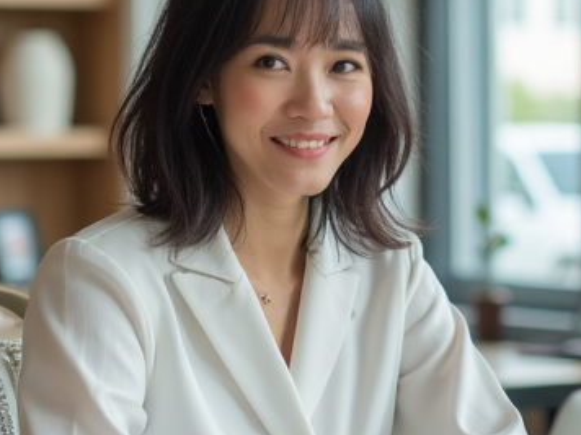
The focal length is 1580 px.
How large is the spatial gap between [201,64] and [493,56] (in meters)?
3.02

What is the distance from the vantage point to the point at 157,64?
1.75 metres

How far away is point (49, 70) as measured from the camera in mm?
4954

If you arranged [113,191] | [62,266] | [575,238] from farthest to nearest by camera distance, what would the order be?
1. [113,191]
2. [575,238]
3. [62,266]

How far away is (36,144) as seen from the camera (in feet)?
16.0

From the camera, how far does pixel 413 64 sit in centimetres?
458

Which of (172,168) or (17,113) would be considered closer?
(172,168)

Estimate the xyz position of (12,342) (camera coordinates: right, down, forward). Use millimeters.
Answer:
(-314, 142, 1773)

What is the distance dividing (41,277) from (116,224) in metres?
0.12

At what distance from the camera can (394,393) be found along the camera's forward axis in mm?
1798

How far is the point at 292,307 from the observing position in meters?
1.79

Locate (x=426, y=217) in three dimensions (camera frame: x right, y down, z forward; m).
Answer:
(0.41, 0.00, 4.74)

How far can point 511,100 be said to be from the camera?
14.9ft

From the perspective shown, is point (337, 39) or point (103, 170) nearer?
point (337, 39)

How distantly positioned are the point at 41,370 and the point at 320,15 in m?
0.49

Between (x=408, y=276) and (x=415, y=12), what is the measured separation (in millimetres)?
2867

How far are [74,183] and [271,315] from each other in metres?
3.62

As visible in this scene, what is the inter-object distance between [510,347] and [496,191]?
0.82 metres

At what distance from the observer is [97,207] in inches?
205

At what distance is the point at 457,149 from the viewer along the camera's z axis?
185 inches

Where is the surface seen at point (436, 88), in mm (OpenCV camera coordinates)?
(439, -387, 4744)

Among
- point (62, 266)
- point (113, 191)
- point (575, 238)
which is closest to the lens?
point (62, 266)
